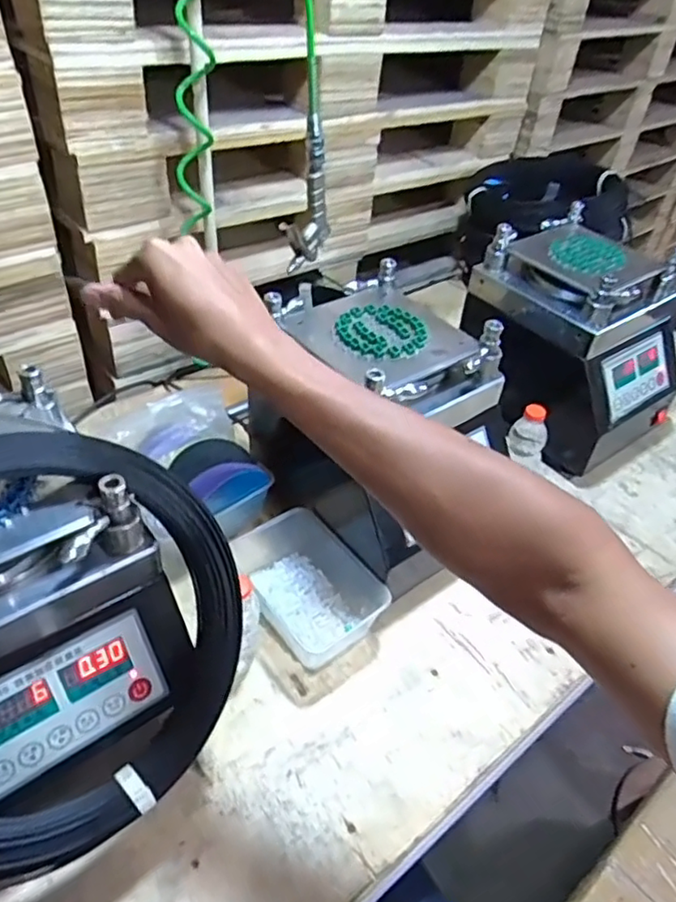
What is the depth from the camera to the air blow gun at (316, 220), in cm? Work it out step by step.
Edges: (307, 118), (316, 260)
True span parallel to the image plane ≈ 17.4 cm
Apparent span = √((316 - 307)² + (260 - 118)²) = 142 px
Focal length ≈ 630 px
Depth = focal length · true span / apparent span = 630 · 17.4 / 142 = 77.2 cm
